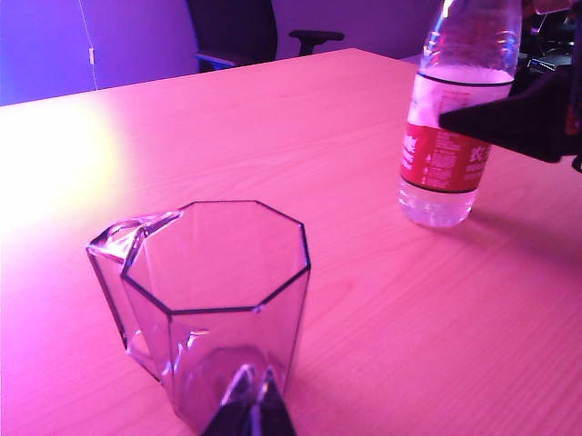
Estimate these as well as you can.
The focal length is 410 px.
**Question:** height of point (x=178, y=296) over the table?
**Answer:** 2.1 in

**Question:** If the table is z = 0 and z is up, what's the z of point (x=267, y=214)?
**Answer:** 4.0 in

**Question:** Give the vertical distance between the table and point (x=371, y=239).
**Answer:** 0.0 in

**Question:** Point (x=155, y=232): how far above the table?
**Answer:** 3.8 in

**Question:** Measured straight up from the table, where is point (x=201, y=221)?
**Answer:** 3.7 in

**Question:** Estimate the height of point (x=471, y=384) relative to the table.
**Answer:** 0.0 in

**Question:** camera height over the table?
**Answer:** 8.5 in

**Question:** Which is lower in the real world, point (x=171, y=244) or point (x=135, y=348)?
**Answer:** point (x=135, y=348)

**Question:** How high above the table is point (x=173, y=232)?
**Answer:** 3.6 in

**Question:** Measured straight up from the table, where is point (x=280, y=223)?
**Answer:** 4.0 in

